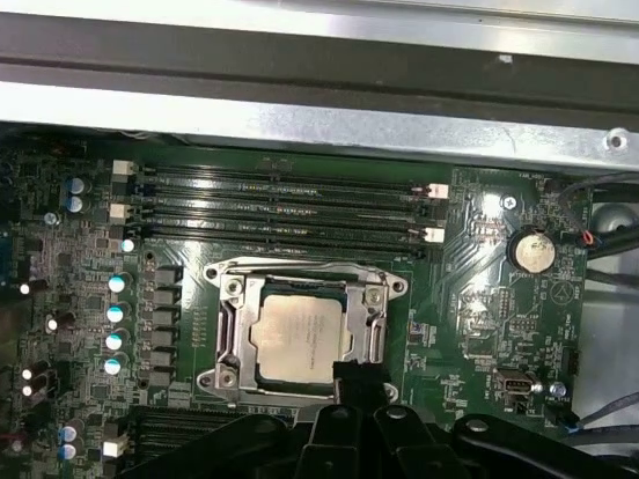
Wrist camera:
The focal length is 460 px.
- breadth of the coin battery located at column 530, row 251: 1.0 inches
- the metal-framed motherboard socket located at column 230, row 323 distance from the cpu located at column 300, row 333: 1.4 inches
